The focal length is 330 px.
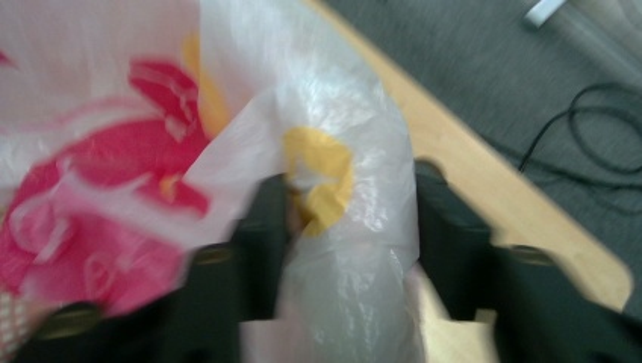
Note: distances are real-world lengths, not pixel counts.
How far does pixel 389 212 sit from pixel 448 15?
1.341 meters

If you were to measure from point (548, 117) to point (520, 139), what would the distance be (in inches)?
5.99

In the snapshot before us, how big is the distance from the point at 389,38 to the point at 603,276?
984mm

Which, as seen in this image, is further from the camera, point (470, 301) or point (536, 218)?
point (536, 218)

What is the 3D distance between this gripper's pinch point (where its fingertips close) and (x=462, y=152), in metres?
0.314

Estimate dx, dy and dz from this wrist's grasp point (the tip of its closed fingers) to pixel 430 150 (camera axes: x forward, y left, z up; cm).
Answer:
(26.5, -11.8, 4.2)

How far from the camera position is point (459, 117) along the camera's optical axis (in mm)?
1091

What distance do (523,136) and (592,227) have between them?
36.1 centimetres

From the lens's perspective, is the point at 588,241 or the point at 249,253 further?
the point at 588,241

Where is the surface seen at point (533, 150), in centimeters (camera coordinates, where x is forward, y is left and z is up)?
(109.3, -71.3, 10.2)

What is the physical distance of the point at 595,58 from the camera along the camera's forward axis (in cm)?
122.3

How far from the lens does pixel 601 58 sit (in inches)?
48.30

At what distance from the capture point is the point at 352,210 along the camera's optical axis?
0.287ft

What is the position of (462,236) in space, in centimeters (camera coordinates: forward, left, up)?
(7.0, -3.0, -1.2)

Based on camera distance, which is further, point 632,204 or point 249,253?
point 632,204

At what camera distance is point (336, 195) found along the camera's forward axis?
0.089 m

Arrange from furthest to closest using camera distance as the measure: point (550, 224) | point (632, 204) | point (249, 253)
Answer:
point (632, 204)
point (550, 224)
point (249, 253)

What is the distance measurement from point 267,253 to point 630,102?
1.624 meters

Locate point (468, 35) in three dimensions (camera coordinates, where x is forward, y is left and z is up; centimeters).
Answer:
(118.1, -53.5, 52.6)

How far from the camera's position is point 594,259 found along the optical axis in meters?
0.365

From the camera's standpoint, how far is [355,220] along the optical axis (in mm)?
86

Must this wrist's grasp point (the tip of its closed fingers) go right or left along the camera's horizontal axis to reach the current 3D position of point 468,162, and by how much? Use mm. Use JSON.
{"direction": "right", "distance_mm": 162}

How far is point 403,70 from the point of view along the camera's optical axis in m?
1.111

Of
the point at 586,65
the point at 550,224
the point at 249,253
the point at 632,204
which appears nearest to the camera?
the point at 249,253

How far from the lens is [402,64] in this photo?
1116 millimetres

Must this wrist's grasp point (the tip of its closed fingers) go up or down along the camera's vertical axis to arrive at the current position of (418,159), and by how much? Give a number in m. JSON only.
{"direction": "up", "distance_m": 0.031}

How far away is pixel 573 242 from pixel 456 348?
0.183m
